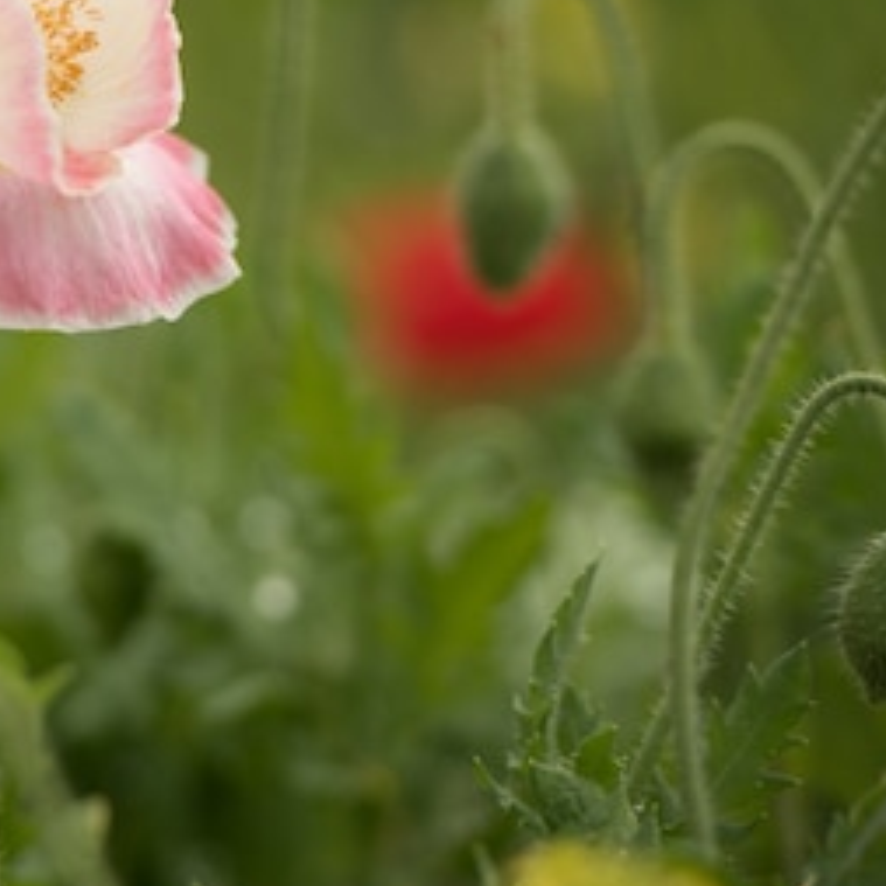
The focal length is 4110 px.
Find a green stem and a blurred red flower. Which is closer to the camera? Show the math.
Green stem: pixel (793, 299), depth ≈ 50.8 cm
Blurred red flower: pixel (467, 316), depth ≈ 94.6 cm
Comparison: 50.8 < 94.6
Closer to the camera: green stem
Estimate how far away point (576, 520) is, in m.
0.694
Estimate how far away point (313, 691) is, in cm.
63.1
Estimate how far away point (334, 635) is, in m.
0.634
